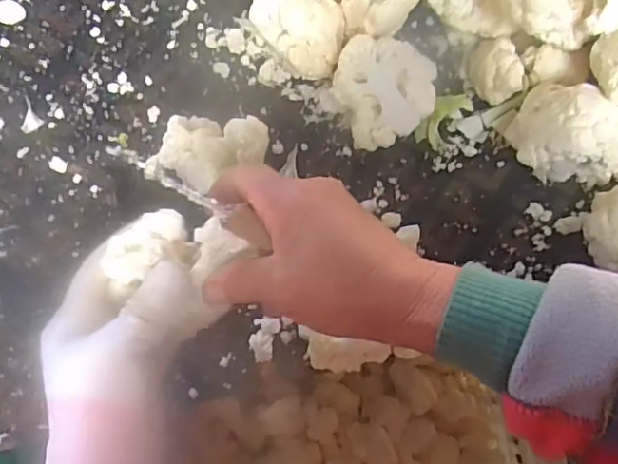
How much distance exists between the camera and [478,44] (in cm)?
42.8

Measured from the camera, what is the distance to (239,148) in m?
0.37

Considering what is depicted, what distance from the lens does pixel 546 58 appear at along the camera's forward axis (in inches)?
15.67

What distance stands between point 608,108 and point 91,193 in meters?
0.35

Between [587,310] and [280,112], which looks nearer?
[587,310]

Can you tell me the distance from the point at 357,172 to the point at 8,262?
10.05 inches

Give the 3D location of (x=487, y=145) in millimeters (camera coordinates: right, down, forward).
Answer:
(127, -61, 419)

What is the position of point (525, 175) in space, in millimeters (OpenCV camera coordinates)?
(152, -40, 413)

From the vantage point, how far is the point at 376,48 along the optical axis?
38.9 cm

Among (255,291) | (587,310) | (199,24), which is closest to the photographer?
(587,310)

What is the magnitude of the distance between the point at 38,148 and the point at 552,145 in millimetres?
355

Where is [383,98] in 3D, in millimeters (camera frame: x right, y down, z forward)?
(50, -89, 390)

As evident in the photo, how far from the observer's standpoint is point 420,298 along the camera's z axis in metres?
0.27

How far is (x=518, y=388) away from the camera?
251mm

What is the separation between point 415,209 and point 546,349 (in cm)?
18.5

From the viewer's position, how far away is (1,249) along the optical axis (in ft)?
1.36

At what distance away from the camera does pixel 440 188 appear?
419 millimetres

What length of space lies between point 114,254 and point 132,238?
1.3cm

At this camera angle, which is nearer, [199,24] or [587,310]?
[587,310]

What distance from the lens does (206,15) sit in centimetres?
44.5

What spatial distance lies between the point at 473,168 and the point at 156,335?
0.820ft

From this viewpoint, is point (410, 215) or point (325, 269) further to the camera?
point (410, 215)

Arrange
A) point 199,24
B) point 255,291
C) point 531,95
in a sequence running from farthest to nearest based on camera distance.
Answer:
1. point 199,24
2. point 531,95
3. point 255,291
